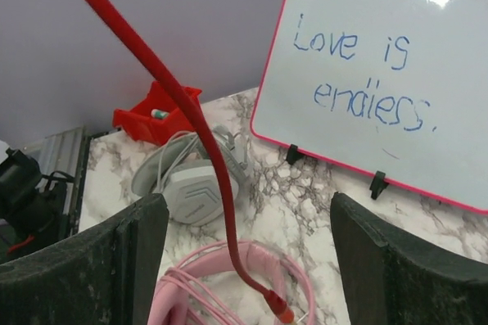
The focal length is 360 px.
Input: Want the whiteboard near (410, 67) closer to the image centre? Push it from which side, left or right?
Output: right
Input: To drag the whiteboard near (410, 67) toward the middle of the image, which side of it do you hold, right or left?
Output: left
